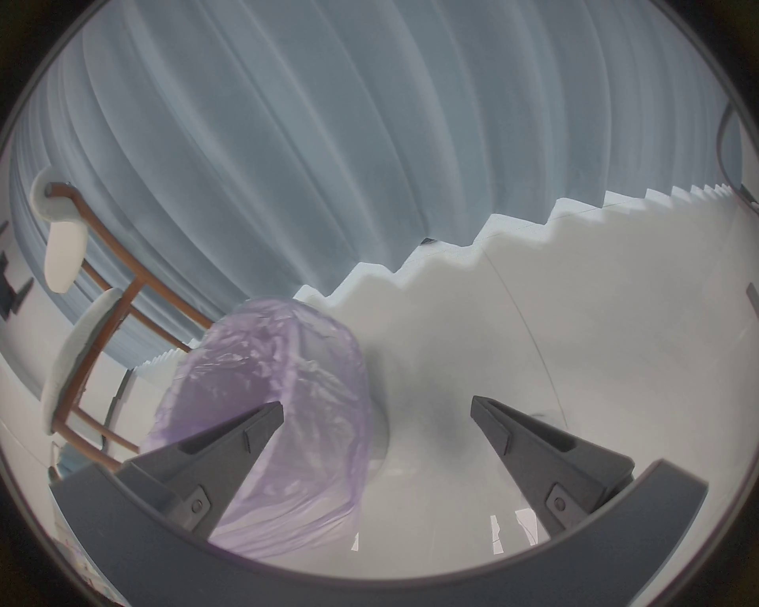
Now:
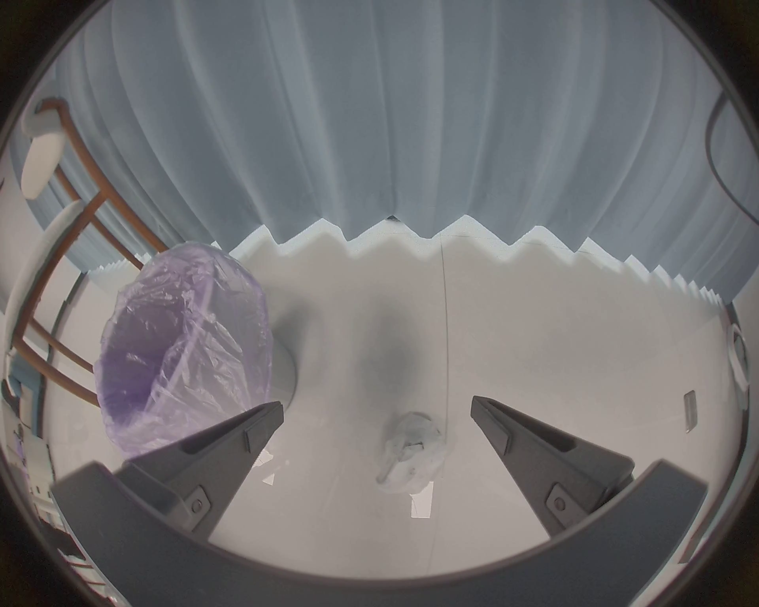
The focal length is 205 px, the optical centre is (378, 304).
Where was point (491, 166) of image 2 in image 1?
[499, 159]
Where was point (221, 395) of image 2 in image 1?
[347, 441]
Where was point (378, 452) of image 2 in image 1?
[502, 472]
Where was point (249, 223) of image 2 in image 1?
[291, 285]
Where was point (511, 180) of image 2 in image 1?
[523, 164]
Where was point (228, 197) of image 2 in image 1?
[266, 265]
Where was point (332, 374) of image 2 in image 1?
[424, 407]
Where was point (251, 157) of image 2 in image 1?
[282, 219]
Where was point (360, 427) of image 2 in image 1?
[473, 453]
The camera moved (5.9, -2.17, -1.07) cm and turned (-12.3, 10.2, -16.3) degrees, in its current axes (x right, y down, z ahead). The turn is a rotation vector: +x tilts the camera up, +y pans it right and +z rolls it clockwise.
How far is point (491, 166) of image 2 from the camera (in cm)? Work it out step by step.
In image 1: (499, 159)
Lens distortion: too large to triangulate
Depth by eye ≈ 33.9 cm
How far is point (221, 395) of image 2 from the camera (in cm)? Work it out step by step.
In image 1: (347, 441)
Lens distortion: too large to triangulate
Depth by eye ≈ 11.7 cm
